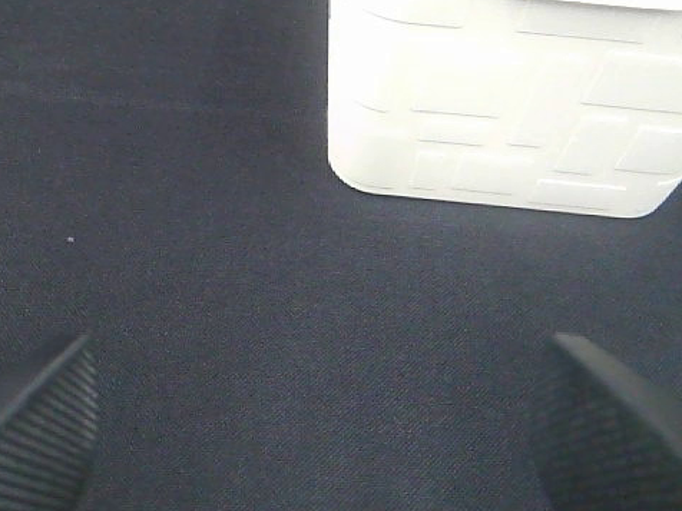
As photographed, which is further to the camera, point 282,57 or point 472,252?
point 282,57

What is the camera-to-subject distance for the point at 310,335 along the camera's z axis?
0.393m

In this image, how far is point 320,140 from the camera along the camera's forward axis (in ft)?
1.553

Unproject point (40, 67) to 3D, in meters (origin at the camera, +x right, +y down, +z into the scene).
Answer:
(-0.210, -0.132, 0.491)

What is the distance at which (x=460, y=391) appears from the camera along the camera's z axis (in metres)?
0.383

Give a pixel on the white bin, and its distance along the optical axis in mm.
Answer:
[532, 69], 350 mm

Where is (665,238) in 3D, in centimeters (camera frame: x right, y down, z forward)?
(19.9, -1.1, 45.2)

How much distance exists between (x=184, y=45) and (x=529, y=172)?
26.7cm

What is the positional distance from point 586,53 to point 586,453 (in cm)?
27.6

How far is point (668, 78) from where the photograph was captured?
0.350 metres

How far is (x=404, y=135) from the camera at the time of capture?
1.306 ft

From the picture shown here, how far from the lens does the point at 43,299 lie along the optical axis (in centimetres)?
39.0

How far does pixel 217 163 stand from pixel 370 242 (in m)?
0.113

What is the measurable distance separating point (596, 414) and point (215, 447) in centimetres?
27.9

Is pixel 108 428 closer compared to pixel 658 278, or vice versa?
pixel 108 428

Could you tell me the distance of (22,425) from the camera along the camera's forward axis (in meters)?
0.093

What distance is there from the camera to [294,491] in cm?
34.7
